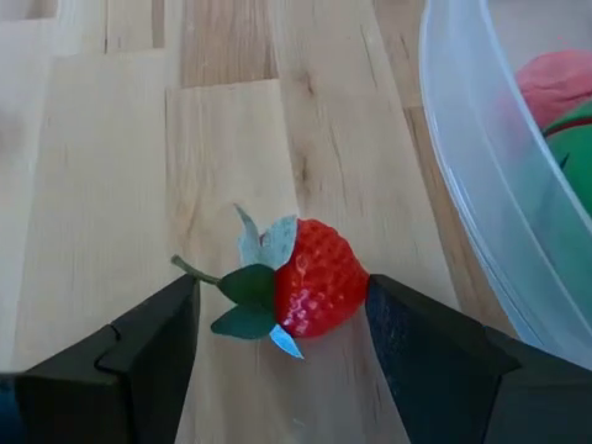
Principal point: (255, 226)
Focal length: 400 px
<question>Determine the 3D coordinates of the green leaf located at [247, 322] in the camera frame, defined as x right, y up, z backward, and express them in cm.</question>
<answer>-0.2, -2.7, -11.1</answer>
